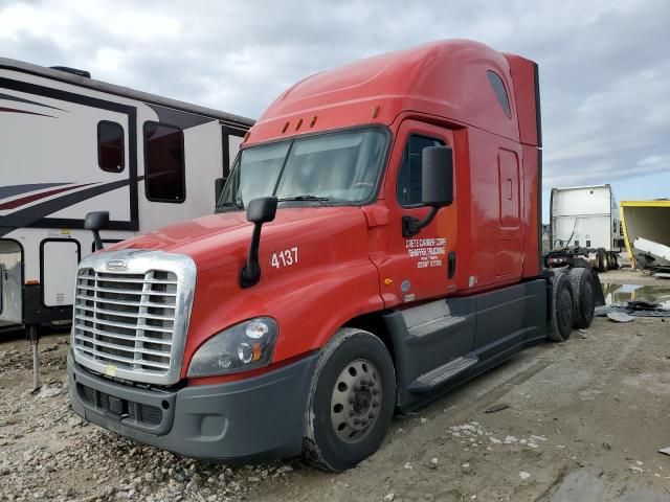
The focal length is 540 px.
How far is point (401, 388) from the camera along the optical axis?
4.09 meters

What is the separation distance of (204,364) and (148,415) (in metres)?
0.55

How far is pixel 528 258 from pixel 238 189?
146 inches

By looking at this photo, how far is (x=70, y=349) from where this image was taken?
3.96m

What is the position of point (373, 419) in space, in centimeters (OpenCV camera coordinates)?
(27, 119, 377)

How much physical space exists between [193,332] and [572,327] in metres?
6.66

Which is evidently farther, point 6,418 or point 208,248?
point 6,418

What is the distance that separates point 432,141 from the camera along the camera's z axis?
15.4ft

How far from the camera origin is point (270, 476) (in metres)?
3.55

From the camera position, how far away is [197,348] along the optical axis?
10.1ft

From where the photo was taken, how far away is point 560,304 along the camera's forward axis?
7.41 m

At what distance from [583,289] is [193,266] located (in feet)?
22.5

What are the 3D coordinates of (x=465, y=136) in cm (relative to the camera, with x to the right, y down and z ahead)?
(123, -109, 507)

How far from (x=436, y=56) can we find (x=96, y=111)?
4.08m

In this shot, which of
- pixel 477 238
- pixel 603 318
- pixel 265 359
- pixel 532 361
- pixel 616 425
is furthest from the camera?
pixel 603 318

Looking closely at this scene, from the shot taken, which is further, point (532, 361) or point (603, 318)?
point (603, 318)

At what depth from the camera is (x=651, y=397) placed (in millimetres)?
4992

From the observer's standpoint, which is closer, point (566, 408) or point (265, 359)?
point (265, 359)

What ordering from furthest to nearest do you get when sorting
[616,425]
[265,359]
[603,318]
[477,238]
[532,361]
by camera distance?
[603,318] → [532,361] → [477,238] → [616,425] → [265,359]

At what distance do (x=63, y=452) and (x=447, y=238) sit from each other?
3526 millimetres

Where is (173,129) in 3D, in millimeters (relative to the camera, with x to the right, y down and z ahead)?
(-2195, -1655, 7273)

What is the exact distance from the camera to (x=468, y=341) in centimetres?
505

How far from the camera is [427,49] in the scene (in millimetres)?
4859
